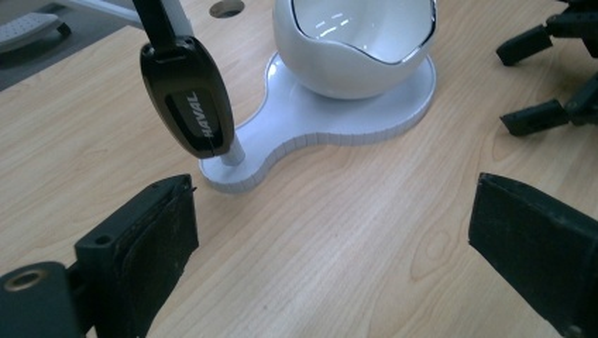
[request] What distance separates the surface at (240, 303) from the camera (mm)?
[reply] 206 millimetres
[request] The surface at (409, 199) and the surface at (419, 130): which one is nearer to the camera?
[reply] the surface at (409, 199)
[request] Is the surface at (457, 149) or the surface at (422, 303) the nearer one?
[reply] the surface at (422, 303)
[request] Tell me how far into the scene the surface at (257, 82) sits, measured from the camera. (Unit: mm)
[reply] 330 millimetres
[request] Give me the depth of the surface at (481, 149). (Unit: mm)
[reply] 259 millimetres
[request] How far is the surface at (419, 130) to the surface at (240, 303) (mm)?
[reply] 207 millimetres
